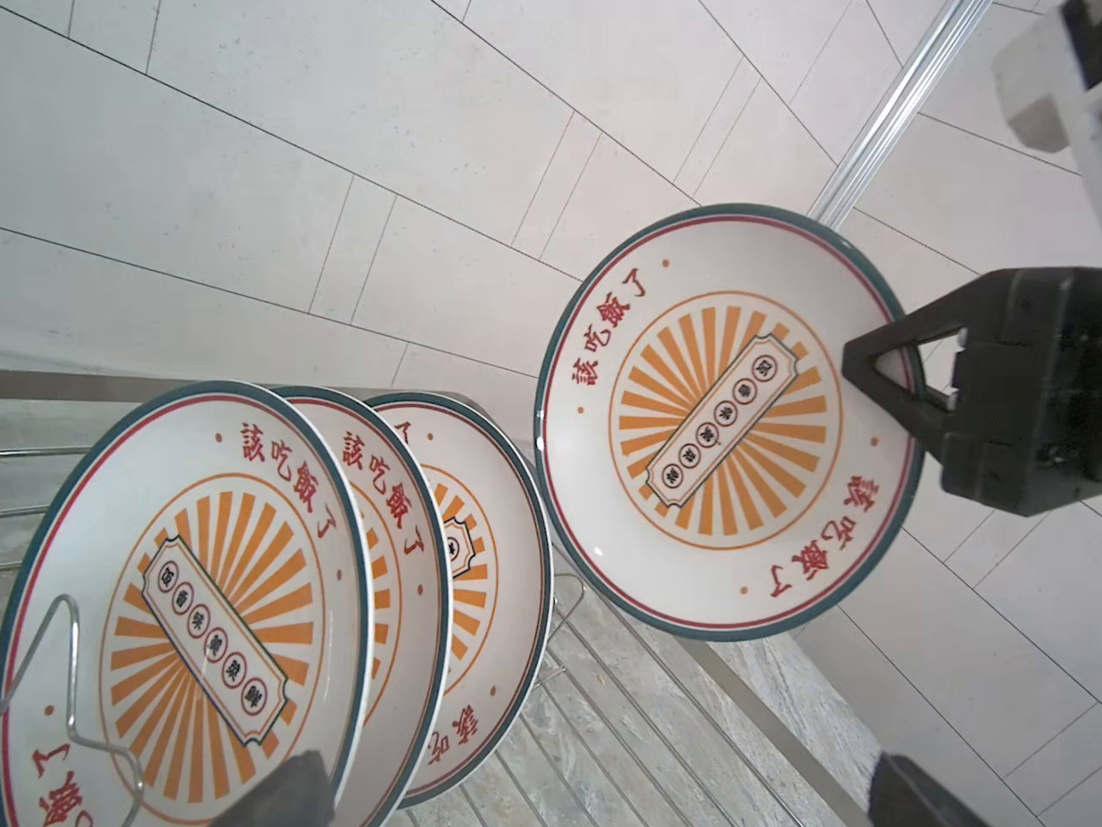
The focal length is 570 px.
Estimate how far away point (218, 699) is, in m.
0.198
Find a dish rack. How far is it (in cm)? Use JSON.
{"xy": [620, 824], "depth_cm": 36.5}
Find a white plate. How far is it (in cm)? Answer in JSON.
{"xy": [729, 475], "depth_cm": 29.4}
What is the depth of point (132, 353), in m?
0.457
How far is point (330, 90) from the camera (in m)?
0.429
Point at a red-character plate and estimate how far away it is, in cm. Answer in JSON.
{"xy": [496, 536], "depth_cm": 27.1}
